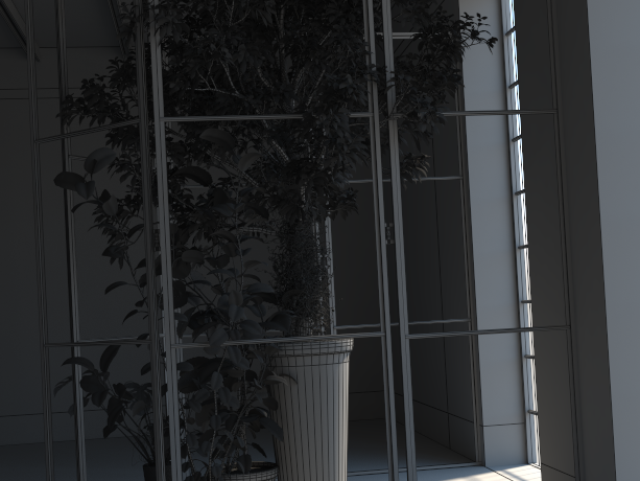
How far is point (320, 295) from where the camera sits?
559 centimetres

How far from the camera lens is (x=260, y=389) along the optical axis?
504 centimetres

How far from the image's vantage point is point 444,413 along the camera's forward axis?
8188mm

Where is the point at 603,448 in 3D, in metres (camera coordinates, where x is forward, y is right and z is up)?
(4.50, 1.40, -1.02)

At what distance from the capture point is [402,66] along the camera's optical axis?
5510 millimetres

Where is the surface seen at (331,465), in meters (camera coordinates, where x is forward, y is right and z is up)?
(5.35, 0.07, -1.31)

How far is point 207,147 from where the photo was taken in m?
5.11

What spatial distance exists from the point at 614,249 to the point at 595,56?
0.94 meters

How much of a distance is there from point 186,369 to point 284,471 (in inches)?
38.0

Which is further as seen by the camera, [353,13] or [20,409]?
[20,409]

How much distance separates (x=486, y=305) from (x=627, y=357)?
273 cm

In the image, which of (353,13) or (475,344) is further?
(475,344)

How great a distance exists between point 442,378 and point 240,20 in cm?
431

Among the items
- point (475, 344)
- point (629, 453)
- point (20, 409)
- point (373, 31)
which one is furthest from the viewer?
point (20, 409)

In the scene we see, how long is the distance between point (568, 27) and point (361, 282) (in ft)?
20.0

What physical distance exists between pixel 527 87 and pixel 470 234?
2.04 metres

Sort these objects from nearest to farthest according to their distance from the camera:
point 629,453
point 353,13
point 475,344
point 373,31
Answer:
point 629,453
point 373,31
point 353,13
point 475,344

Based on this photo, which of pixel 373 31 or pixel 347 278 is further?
pixel 347 278

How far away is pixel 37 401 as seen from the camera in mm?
10026

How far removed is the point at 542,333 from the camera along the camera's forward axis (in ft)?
17.3

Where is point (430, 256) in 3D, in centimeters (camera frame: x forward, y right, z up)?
(846, 101, -15)

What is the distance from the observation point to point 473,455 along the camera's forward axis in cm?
735

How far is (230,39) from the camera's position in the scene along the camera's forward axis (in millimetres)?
4884
